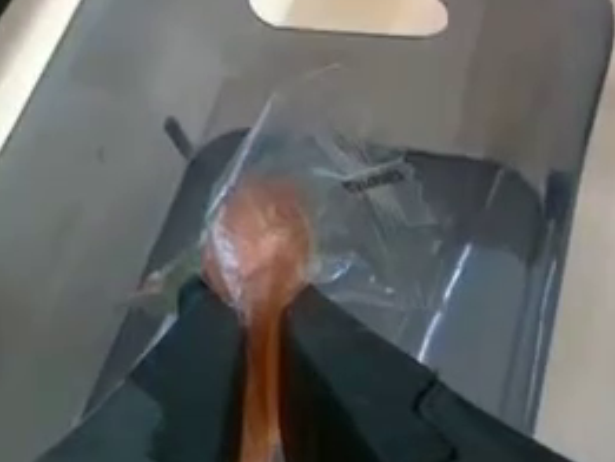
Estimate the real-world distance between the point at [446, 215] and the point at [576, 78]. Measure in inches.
roughly 2.5 inches

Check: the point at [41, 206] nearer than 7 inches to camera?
no

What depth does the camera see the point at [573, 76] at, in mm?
Maybe 189 millimeters.

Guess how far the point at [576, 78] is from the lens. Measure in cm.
18.9 centimeters, roughly.

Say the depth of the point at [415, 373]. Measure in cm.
The camera is 7.9 centimeters from the point at [415, 373].

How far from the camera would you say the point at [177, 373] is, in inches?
Approximately 3.0 inches.

